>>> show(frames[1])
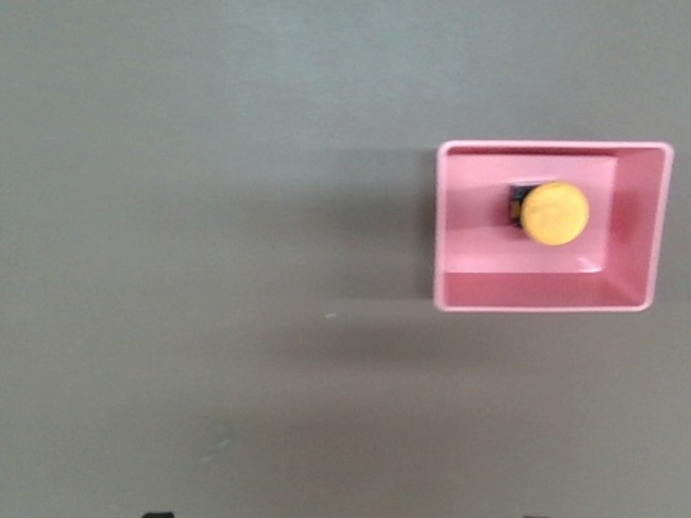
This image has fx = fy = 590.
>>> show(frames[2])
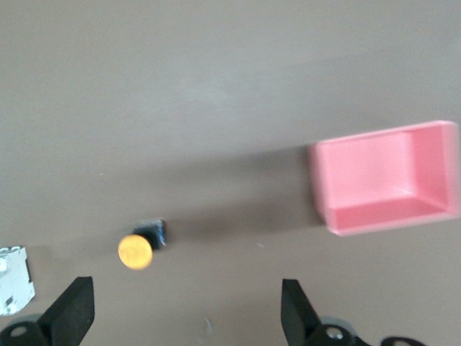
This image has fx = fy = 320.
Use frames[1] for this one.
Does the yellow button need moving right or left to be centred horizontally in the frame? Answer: Left.
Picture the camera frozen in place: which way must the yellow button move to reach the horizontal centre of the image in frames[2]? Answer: Right.
